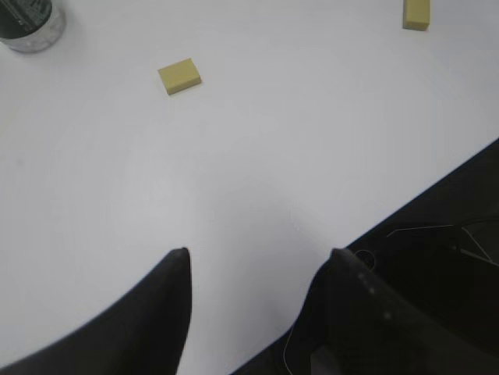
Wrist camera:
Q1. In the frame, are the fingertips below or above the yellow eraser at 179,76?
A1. below

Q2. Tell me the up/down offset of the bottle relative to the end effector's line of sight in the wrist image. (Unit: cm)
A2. up: 7.4 cm

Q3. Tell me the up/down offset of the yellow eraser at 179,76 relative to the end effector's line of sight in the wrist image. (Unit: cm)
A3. up: 3.2 cm

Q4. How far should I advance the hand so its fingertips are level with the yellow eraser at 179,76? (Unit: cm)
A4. about 24.2 cm

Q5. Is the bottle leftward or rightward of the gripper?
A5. left

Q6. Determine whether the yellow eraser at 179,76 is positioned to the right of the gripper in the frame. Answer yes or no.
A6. no

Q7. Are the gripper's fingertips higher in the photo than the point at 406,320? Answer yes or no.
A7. yes

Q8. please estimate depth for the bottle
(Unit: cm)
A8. about 32.3 cm

